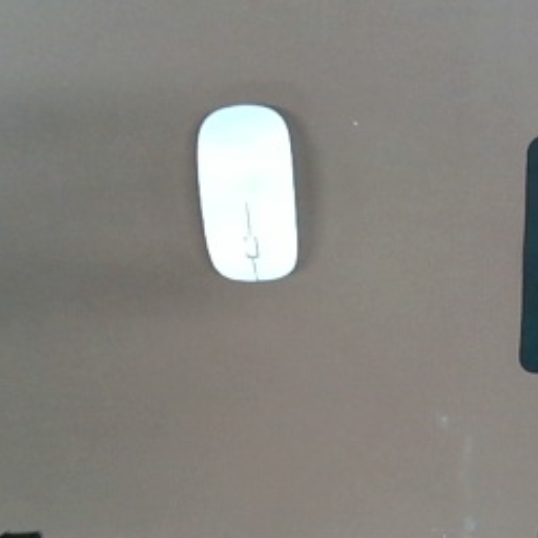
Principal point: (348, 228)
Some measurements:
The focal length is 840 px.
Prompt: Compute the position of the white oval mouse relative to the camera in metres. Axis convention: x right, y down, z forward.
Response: (-0.063, -0.055, 0.507)

